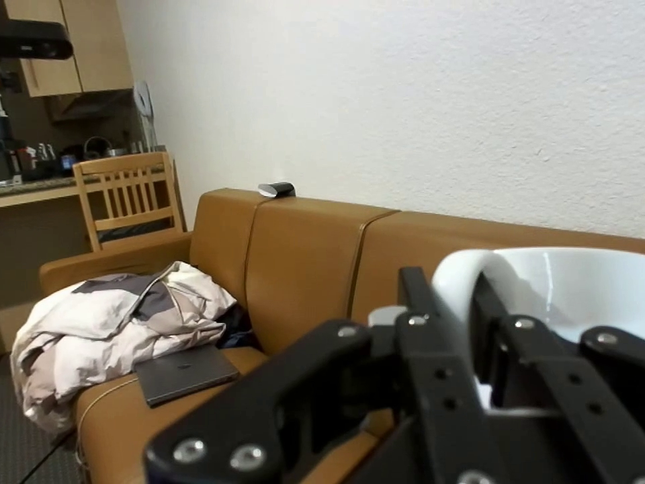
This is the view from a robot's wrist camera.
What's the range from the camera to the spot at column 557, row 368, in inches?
3.8 in

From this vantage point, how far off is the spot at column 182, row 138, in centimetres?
253.0 cm

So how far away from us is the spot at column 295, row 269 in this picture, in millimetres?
1312 mm

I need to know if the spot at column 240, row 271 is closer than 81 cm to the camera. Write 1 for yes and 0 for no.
0

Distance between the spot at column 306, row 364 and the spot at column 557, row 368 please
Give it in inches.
2.0 in

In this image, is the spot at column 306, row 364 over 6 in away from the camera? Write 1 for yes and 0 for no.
0

